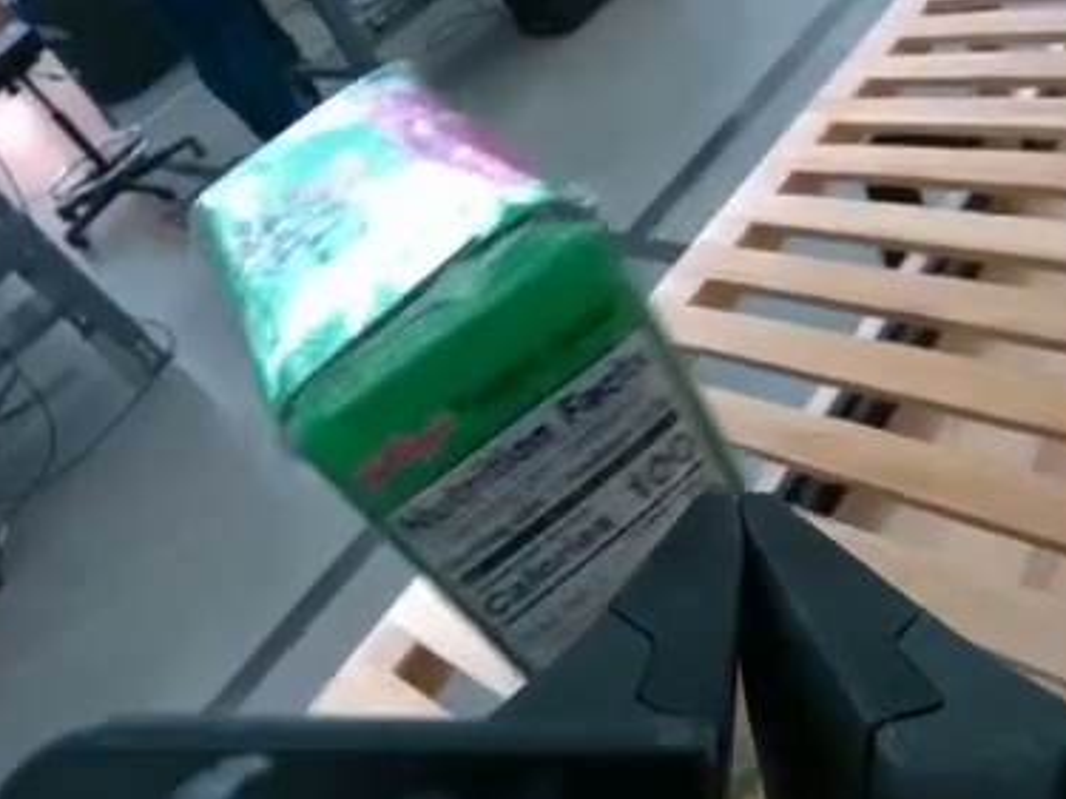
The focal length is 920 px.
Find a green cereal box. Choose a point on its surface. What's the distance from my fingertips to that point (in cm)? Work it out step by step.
Where the fingertips would meet: pixel (745, 538), depth ≈ 11.0 cm
Green cereal box: pixel (464, 427), depth ≈ 10.1 cm
Ahead = object depth - fingertip depth = 10.1 - 11.0 = -0.9 cm
Right of the fingertips ≈ -3.1 cm
Down from the fingertips ≈ -1.4 cm
Straight-line distance = √(ahead² + right² + down²) = √((-0.9)² + (-3.1)² + (-1.4)²) = 3.5 cm
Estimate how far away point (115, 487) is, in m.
2.315
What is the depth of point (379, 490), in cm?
9.9
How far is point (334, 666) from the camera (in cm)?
161.6
